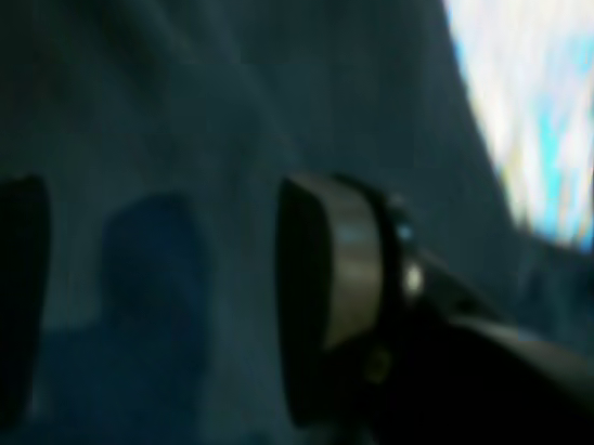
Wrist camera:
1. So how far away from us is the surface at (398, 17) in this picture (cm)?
~21.1cm
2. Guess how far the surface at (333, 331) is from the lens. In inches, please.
~3.4in
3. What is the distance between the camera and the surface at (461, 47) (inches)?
~8.9in
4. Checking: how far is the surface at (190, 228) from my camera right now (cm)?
~16.5cm
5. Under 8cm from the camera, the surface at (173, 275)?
No
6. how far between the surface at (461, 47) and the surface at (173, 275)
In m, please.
~0.135m
